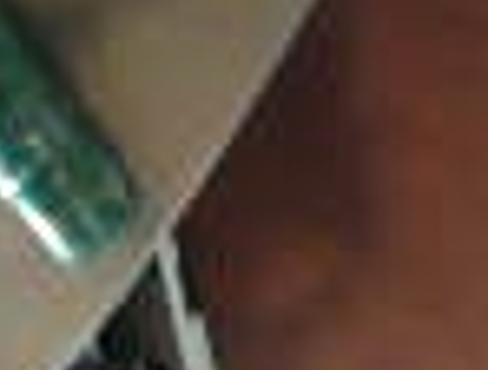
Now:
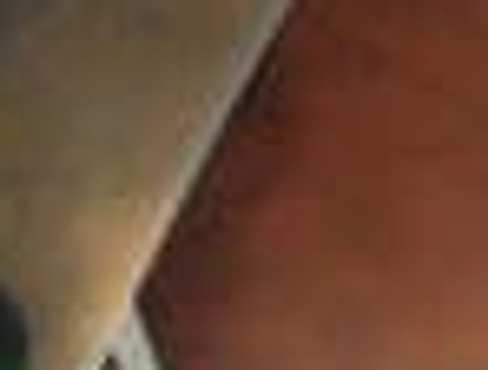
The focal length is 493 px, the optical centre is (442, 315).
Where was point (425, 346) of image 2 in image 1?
out of view
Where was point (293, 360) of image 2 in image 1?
out of view
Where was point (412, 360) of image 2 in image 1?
out of view
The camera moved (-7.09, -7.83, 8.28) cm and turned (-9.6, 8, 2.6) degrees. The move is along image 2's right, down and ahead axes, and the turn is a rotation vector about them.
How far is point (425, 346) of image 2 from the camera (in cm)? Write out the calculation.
Same point in image 1: out of view, so can't triangulate
Depth ≈ 119.1 cm
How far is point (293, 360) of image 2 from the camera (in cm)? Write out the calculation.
Same point in image 1: out of view, so can't triangulate
Depth ≈ 102.9 cm
